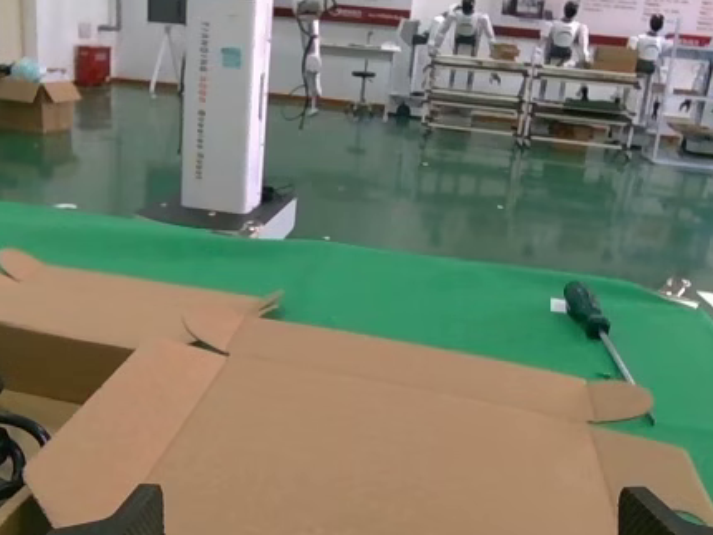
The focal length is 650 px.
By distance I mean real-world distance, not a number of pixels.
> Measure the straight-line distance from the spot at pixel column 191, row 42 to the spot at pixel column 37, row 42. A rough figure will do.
4.9 meters
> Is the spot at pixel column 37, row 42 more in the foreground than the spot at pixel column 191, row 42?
no
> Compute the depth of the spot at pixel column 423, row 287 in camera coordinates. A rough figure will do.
0.7 meters
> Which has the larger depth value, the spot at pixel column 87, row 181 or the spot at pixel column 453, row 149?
the spot at pixel column 453, row 149
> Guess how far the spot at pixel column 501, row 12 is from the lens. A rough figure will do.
6.4 meters
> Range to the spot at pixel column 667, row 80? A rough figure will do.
6.1 meters
